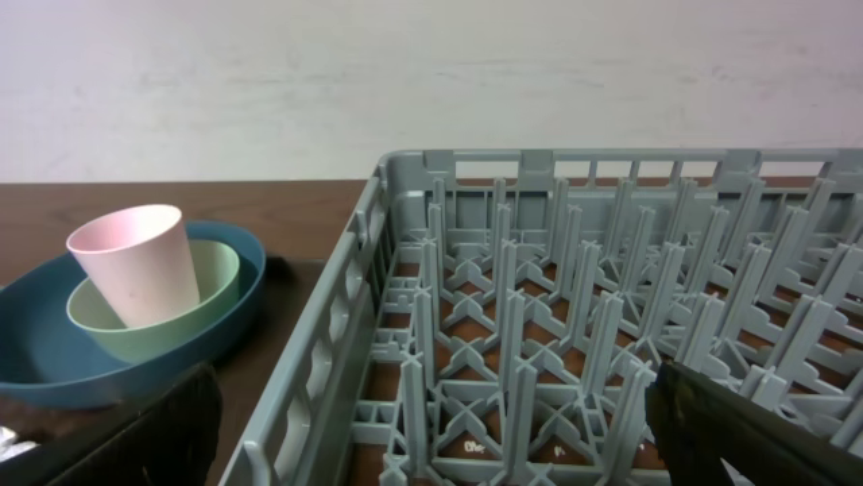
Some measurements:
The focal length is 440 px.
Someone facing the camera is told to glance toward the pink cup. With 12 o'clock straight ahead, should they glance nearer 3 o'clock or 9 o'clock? 3 o'clock
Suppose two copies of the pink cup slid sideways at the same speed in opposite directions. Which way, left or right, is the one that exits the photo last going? right
